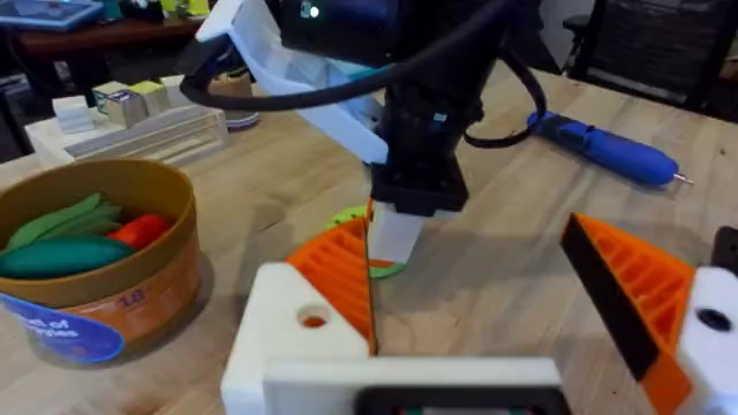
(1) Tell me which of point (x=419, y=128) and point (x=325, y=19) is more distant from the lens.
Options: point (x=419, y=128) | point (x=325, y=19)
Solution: point (x=419, y=128)
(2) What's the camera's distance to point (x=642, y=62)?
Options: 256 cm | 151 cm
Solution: 151 cm
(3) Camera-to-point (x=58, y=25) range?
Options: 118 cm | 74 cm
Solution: 118 cm
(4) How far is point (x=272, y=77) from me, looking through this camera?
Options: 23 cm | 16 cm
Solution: 23 cm
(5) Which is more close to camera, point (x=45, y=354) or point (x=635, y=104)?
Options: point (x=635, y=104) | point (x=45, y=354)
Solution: point (x=45, y=354)
